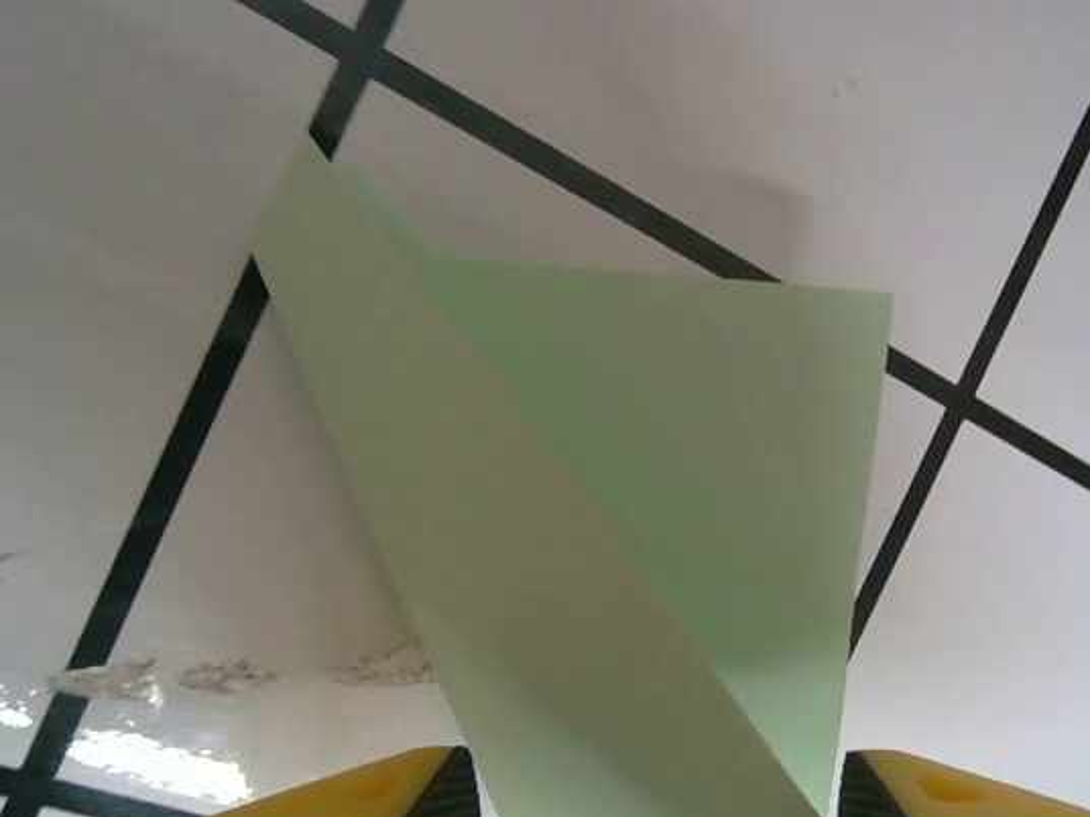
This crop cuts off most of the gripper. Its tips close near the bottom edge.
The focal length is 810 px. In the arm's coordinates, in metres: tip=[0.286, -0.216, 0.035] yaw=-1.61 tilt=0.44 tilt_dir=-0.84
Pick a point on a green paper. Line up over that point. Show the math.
Green paper: pixel (543, 659)
Where the gripper would land: (597, 694)
Error right in the image: about -0.012 m
Error up in the image: about 0.016 m
Image right, in the arm's axes = (cos(yaw), sin(yaw)) = (cos(-1.61), sin(-1.61)) = (-0.039, -0.999)
Image up, in the arm's axes = (-sin(yaw), cos(yaw)) = (0.999, -0.039)
Move = error right * image right + error up * image up = -0.012 * (-0.039, -0.999) + 0.016 * (0.999, -0.039) = (0.016, 0.011) m
New position = tip + move = (0.286, -0.216) + (0.016, 0.011) = (0.302, -0.205) m
Length of the move = sqrt(0.016^2 + 0.011^2) = 0.019 m
Lined up already (within 0.02 m)? 0.019 < 0.02, so yes
